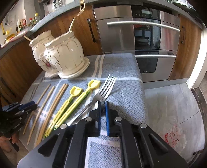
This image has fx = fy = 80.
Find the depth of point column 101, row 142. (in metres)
I'd estimate 0.09 metres.
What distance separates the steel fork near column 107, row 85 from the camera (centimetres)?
Close to 17 centimetres.
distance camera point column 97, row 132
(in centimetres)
It's roughly 7 centimetres from the lens.
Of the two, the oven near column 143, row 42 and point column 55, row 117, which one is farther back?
It would be the oven near column 143, row 42.
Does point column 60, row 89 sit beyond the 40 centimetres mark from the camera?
no
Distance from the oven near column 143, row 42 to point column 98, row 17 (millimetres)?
It comes to 303 millimetres.
